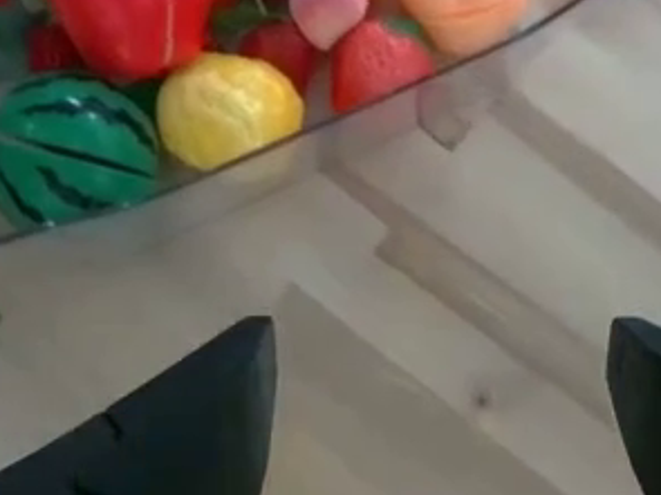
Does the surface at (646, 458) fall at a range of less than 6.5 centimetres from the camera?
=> No
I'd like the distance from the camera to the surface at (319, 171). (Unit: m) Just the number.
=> 0.316
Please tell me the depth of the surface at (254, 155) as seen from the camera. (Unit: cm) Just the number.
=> 27.2
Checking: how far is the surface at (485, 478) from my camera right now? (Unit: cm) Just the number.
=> 29.4
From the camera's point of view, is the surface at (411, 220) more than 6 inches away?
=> Yes
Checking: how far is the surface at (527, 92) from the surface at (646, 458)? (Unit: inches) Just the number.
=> 10.2
